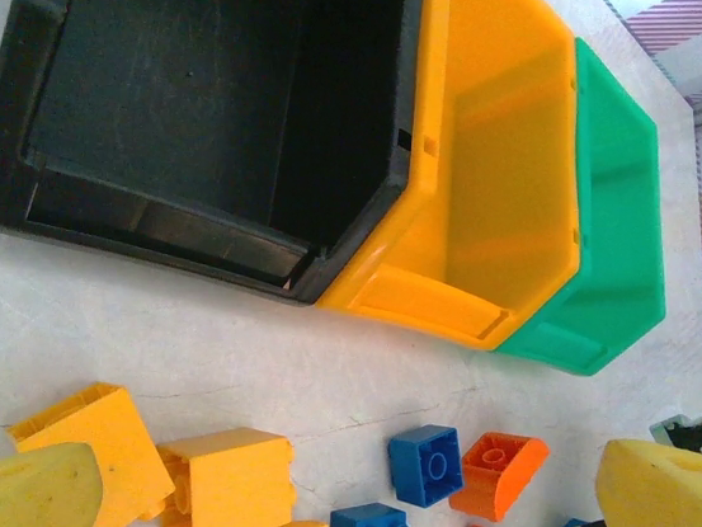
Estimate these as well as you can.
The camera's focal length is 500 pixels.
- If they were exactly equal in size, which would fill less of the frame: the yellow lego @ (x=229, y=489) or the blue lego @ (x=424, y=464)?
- The blue lego.
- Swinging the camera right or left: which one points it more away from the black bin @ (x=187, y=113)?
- Right.
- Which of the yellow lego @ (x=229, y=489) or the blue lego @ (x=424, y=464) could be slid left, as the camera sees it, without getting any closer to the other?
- The yellow lego.
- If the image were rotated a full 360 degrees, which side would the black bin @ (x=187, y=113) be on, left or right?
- Left.
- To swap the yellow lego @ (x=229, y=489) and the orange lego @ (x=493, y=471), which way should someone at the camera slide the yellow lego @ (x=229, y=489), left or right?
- Right.
